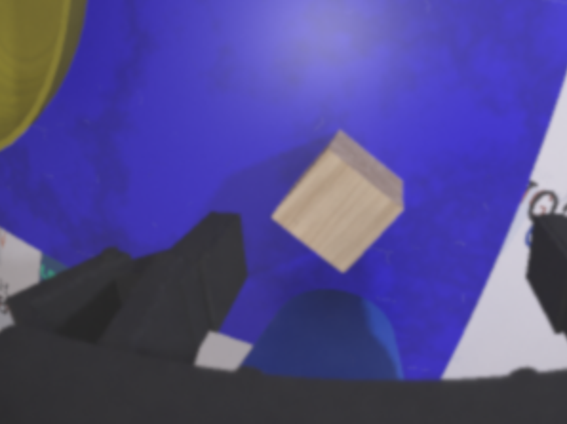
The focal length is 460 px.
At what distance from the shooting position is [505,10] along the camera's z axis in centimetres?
13.4

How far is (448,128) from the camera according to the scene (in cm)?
15.5

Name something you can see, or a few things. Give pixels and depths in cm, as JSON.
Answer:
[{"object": "block", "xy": [341, 202], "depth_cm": 14.3}]

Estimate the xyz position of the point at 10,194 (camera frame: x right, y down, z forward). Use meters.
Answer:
(-0.150, -0.002, 0.221)

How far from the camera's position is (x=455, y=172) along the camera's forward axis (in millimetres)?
160

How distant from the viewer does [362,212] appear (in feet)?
0.467

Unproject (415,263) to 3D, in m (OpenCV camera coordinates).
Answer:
(0.052, 0.022, 0.178)

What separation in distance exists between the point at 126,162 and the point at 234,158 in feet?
0.171

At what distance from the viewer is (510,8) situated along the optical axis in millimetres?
133

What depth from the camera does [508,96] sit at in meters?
0.145

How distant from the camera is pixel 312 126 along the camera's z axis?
167 mm

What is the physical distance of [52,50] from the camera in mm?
179
